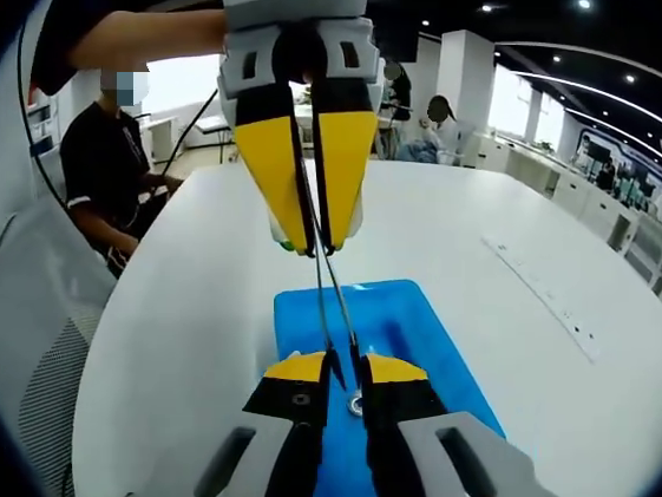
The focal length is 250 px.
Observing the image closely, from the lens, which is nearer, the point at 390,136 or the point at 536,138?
the point at 390,136

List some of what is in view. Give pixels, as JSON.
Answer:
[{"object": "tweezers", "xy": [341, 298]}]

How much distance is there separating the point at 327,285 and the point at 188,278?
17.2cm

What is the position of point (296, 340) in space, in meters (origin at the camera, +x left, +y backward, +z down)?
(0.031, -0.208, 0.081)

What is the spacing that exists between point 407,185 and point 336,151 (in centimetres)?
53.6

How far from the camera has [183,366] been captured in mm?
176

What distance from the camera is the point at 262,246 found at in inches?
13.08

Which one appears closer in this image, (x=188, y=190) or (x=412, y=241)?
(x=412, y=241)

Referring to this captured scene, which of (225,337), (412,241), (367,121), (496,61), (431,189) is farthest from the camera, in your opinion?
(496,61)

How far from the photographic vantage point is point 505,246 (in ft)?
1.21

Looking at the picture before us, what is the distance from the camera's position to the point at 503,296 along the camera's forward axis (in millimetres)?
265

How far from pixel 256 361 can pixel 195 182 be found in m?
0.49

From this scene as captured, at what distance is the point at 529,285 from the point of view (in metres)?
0.28

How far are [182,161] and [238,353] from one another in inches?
157.85

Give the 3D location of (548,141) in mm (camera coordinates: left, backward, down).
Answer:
(-4687, -3482, -2336)

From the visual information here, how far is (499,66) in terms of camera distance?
9.636ft

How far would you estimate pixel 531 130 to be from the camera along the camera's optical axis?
367.1cm

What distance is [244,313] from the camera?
0.24 metres
